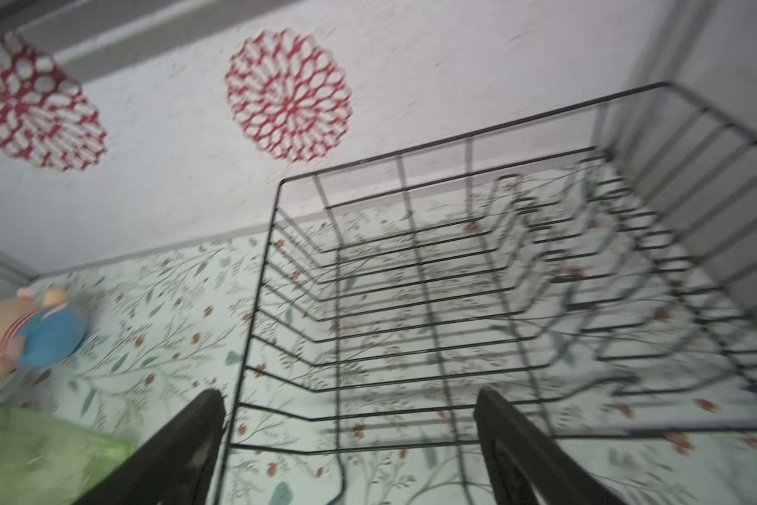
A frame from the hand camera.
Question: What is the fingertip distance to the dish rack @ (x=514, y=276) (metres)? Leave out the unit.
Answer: 0.31

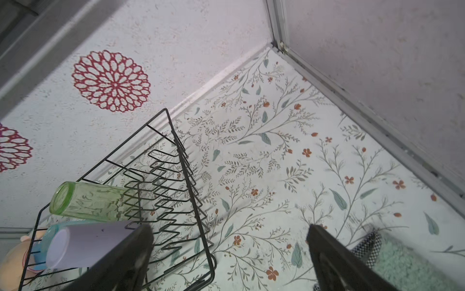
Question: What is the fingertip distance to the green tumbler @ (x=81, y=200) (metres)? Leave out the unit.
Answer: 0.39

